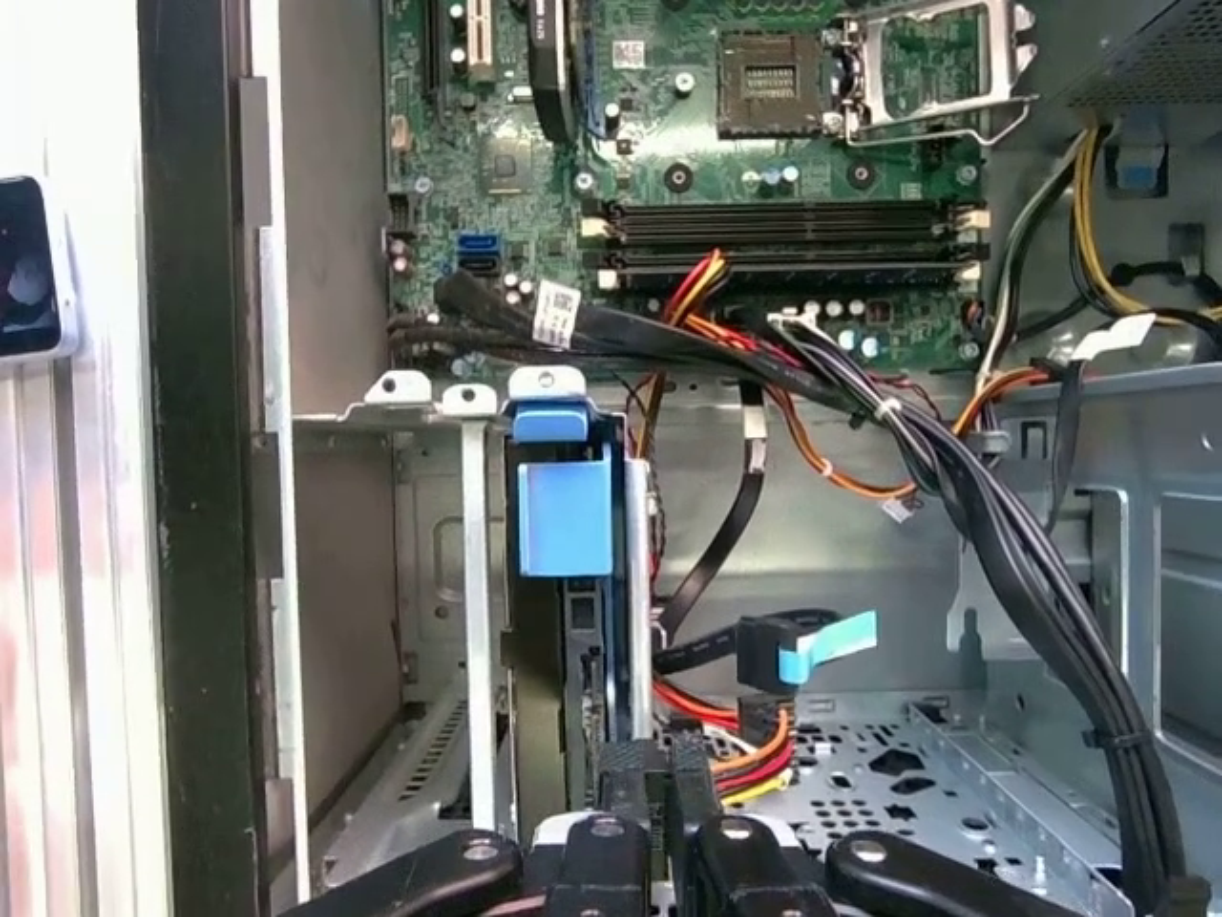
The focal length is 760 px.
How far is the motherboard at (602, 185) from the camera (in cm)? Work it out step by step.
Physical span ≈ 24.3 cm
Edge pixels: (388, 185), (980, 185)
Span in the image = 980 - 388 = 592 px
Depth = focal length * physical span / span in the image = 760 * 24.3 / 592 = 31.2 cm
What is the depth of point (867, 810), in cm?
24.6
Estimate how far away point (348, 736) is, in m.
0.247
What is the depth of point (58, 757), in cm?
33.9
